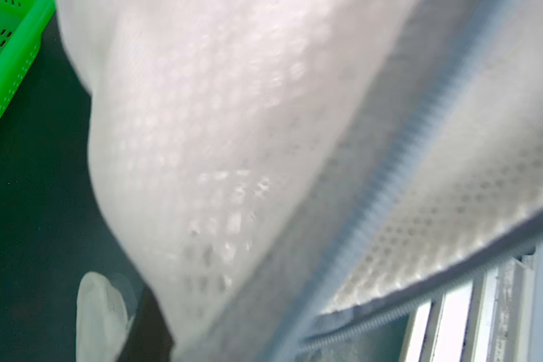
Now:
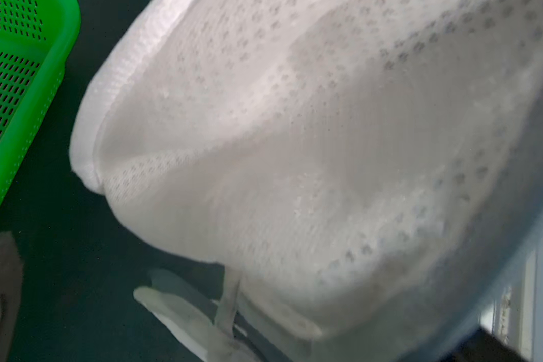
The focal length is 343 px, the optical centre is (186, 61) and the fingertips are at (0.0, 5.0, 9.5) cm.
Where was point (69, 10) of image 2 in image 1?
out of view
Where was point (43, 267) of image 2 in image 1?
[2, 268]
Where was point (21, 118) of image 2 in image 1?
out of view
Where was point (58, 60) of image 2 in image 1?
[33, 31]
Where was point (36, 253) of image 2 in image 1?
out of view
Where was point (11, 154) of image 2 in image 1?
out of view
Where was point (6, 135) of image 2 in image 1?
out of view
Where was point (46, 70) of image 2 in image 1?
[18, 41]
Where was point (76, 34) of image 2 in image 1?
[55, 3]
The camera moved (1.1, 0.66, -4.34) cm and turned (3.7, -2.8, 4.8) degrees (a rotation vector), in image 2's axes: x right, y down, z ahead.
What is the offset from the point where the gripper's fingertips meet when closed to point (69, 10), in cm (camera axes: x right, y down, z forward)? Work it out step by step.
In image 1: out of view, so can't triangulate
Estimated depth ≈ 31.7 cm
Right of the camera ≈ -10.8 cm
Down from the camera ≈ -4.3 cm
Offset = (right, down, depth) - fingertips = (-10.8, -4.3, 31.7) - (0.0, 5.0, 9.5) = (-10.8, -9.3, 22.2) cm
Would closing now pinch that exact spot? no
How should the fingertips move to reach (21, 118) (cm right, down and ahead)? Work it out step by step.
In image 1: out of view, so can't triangulate
Estimated depth ≈ 26.9 cm
Right of the camera ≈ -12.9 cm
Down from the camera ≈ 4.2 cm
Offset = (right, down, depth) - fingertips = (-12.9, 4.2, 26.9) - (0.0, 5.0, 9.5) = (-12.9, -0.8, 17.4) cm
Would closing now pinch that exact spot? no
